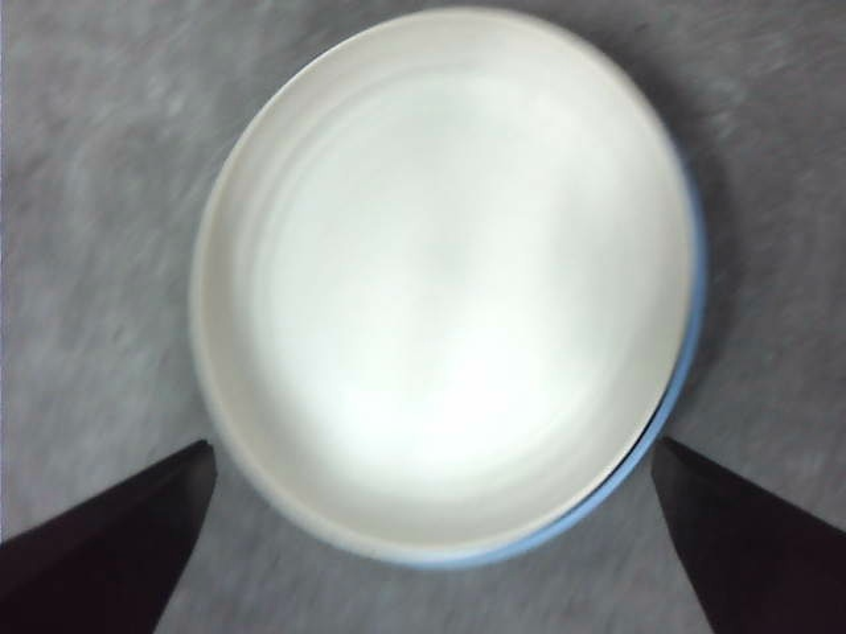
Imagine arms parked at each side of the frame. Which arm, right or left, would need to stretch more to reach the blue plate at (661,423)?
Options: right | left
left
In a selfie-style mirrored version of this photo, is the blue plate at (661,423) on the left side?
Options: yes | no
yes
